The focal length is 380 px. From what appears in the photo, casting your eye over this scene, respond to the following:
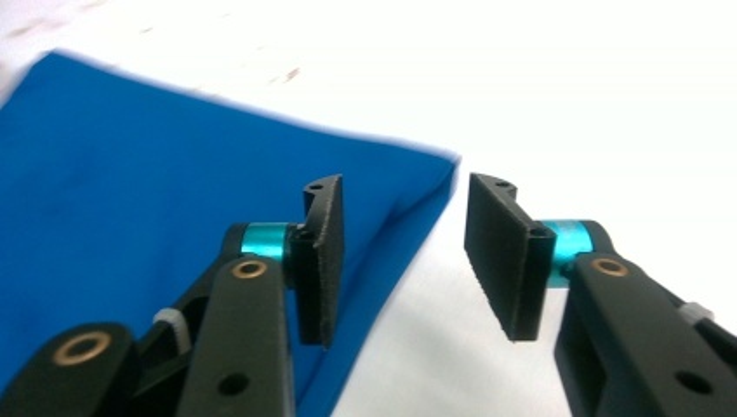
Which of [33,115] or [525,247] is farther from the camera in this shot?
[33,115]

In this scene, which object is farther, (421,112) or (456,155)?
(421,112)

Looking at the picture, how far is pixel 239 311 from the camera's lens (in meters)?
0.06

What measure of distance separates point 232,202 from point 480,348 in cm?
13.7

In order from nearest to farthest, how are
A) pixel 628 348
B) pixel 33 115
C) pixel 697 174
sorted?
pixel 628 348, pixel 697 174, pixel 33 115

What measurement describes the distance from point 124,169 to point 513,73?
0.24 meters

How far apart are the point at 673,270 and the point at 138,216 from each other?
0.808ft

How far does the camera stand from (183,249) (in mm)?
184

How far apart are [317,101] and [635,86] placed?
0.17m

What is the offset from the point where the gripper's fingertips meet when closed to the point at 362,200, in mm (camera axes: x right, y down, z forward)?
(-11, -10, 66)

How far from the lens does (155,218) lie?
19.9 cm

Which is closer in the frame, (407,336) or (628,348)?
(628,348)

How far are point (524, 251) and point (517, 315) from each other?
1.5 cm

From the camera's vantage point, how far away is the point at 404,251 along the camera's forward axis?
159mm

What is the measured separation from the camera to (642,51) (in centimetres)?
20.8

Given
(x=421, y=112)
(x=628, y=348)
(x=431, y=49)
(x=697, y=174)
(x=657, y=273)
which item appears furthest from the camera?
(x=431, y=49)

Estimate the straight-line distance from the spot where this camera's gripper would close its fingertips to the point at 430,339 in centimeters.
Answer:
5.4

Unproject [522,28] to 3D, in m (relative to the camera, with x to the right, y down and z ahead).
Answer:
(0.098, -0.114, 0.239)

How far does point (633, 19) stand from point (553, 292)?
193 mm

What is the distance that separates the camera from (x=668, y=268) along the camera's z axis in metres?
0.14

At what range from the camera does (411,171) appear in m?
0.18

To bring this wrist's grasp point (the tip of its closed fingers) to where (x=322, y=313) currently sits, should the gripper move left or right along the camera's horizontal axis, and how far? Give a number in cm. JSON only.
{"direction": "left", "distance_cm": 1.9}

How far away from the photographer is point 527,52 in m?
0.22

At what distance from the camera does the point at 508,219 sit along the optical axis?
8.4 cm

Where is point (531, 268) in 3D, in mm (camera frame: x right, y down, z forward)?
(34, 12, 78)

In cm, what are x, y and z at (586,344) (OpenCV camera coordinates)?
(3.8, 2.4, 6.5)

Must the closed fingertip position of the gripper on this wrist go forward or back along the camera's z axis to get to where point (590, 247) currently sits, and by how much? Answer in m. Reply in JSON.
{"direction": "back", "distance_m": 0.034}
